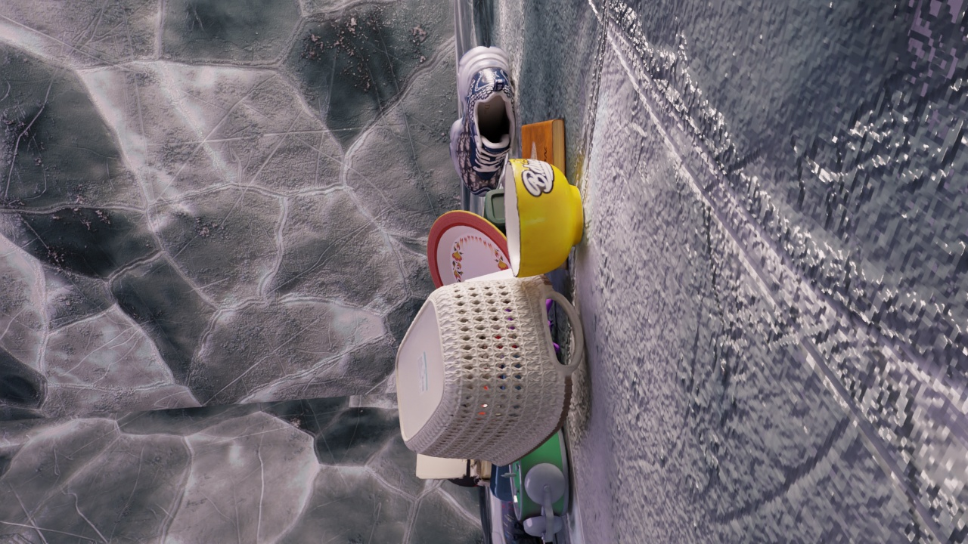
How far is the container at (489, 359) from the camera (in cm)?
77.1
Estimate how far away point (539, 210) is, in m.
0.65
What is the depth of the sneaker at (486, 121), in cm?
114.5
